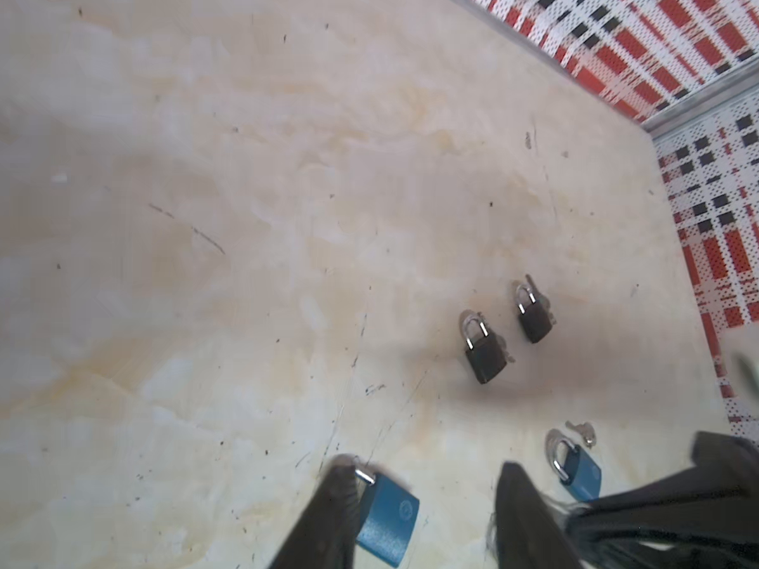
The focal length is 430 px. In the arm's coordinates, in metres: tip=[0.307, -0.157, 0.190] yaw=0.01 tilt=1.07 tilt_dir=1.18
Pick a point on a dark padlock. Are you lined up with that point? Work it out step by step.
Dark padlock: at (536, 319)
Going straight down, the gripper lands at: (220, 491)
Offset right in the picture ~ 0.256 m
Offset up in the picture ~ 0.133 m
Picture right, in the arm's axes = (cos(yaw), sin(yaw)) = (cos(0.01), sin(0.01)) = (1.000, 0.010)
Picture up, in the arm's axes = (-sin(yaw), cos(yaw)) = (-0.010, 1.000)
Move = offset right * picture right + offset up * picture up = 0.256 * (1.000, 0.010) + 0.133 * (-0.010, 1.000) = (0.255, 0.136) m
Target = tip + move = (0.307, -0.157) + (0.255, 0.136) = (0.562, -0.021) m
Length of the move = sqrt(0.255**2 + 0.136**2) = 0.289 m
Lined up (within 0.02 m)? 0.289 >= 0.02, so no
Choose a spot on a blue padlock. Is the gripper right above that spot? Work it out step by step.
Blue padlock: at (578, 472)
Going straight down, the gripper lands at: (220, 491)
Offset right in the picture ~ 0.290 m
Offset up in the picture ~ 0.011 m
Picture right, in the arm's axes = (cos(yaw), sin(yaw)) = (cos(0.01), sin(0.01)) = (1.000, 0.010)
Picture up, in the arm's axes = (-sin(yaw), cos(yaw)) = (-0.010, 1.000)
Move = offset right * picture right + offset up * picture up = 0.290 * (1.000, 0.010) + 0.011 * (-0.010, 1.000) = (0.290, 0.014) m
Target = tip + move = (0.307, -0.157) + (0.290, 0.014) = (0.597, -0.143) m
Length of the move = sqrt(0.290**2 + 0.014**2) = 0.290 m
Lined up (within 0.02 m)? 0.290 >= 0.02, so no
